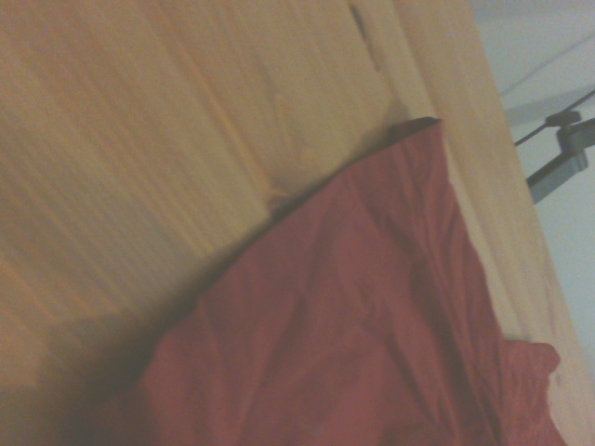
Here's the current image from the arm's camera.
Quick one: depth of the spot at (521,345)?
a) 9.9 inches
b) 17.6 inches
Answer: b
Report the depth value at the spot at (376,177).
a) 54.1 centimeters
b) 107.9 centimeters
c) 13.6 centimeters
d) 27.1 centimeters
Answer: d
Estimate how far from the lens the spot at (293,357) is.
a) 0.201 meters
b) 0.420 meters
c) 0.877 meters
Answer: a
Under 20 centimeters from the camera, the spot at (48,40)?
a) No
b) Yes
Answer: b
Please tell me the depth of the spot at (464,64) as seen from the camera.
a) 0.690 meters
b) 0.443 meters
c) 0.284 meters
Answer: b
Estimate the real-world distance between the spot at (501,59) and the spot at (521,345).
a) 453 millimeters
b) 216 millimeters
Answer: a
